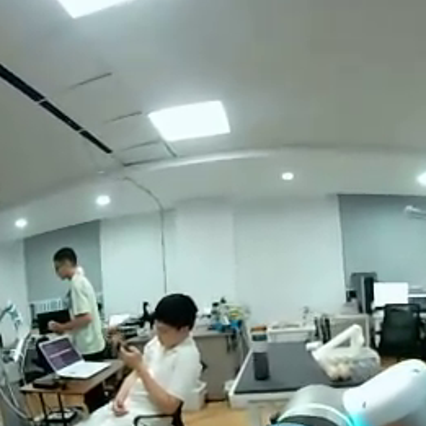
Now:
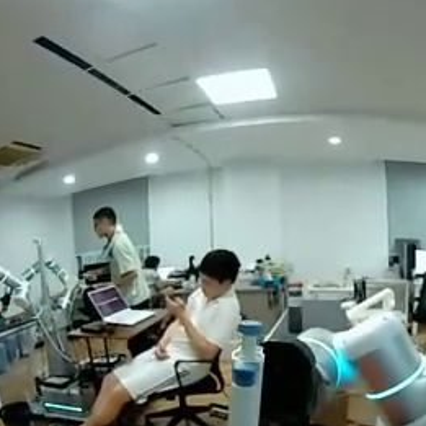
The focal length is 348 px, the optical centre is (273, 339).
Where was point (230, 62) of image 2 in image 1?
[184, 94]
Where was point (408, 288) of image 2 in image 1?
[368, 321]
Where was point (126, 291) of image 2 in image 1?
[79, 337]
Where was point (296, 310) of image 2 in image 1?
[261, 356]
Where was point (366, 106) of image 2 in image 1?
[320, 138]
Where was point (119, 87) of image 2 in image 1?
[71, 122]
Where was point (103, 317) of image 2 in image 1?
[56, 370]
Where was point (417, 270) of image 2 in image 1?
[376, 303]
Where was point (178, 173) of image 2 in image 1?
[130, 216]
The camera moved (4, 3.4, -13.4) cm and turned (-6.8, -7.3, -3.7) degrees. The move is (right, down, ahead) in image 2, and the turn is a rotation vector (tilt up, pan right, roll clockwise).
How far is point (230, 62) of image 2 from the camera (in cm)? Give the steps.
In image 1: (184, 94)
Lens distortion: too large to triangulate
Depth by eye ≈ 192.4 cm
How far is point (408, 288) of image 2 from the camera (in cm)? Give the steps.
In image 1: (368, 321)
Lens distortion: too large to triangulate
Depth by eye ≈ 413.8 cm
